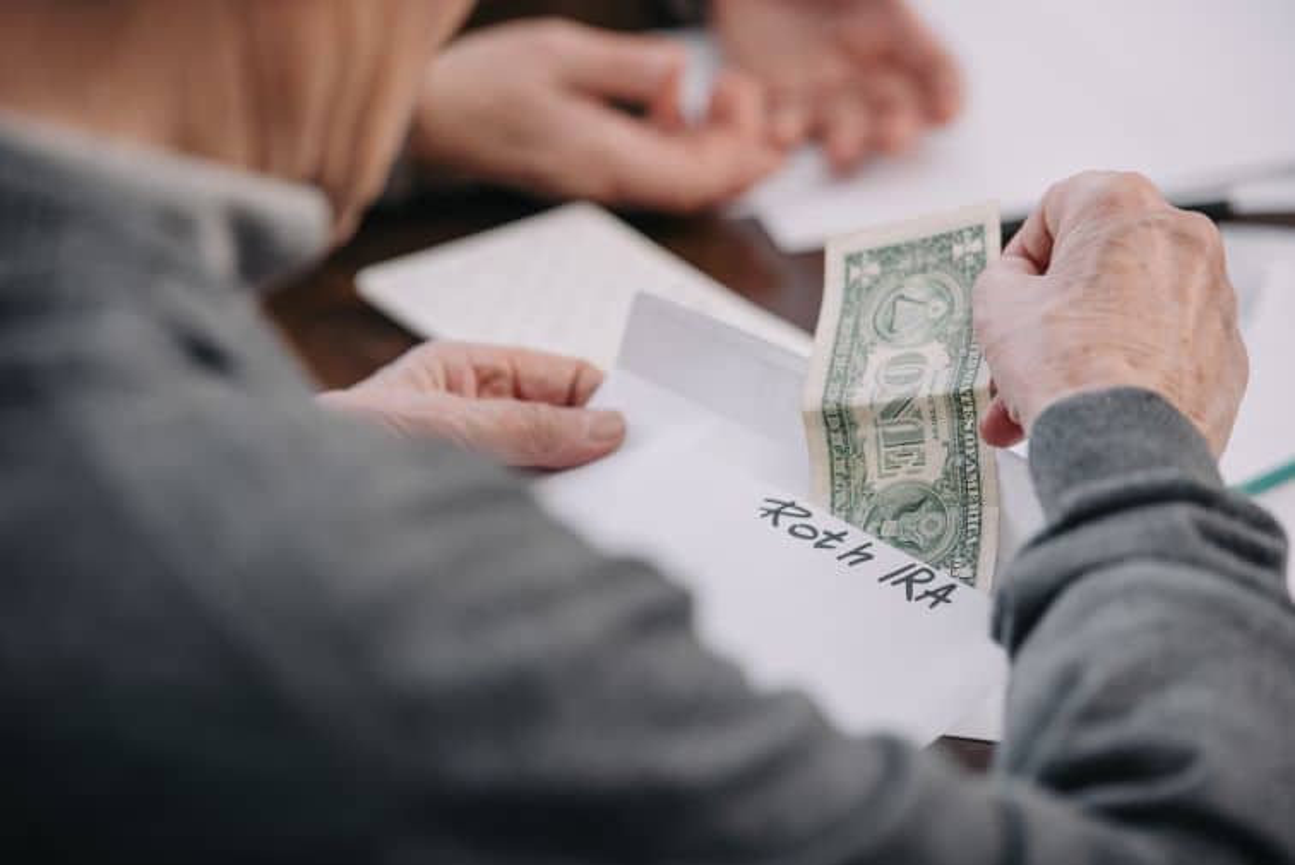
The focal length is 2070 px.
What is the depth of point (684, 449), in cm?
81.6
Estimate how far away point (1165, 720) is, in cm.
58.3
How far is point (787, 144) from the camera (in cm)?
111.5
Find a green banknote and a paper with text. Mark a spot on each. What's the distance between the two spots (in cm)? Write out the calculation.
Green banknote: at (907, 393), depth ≈ 78.5 cm
Paper with text: at (783, 574), depth ≈ 75.1 cm
Difference across the image ≈ 8.3 cm
Depth difference = 78.5 − 75.1 = 3.4 cm
Straight-line distance = √(difference across the image² + depth difference²) = √(8.3² + 3.4²) = 9.0 cm
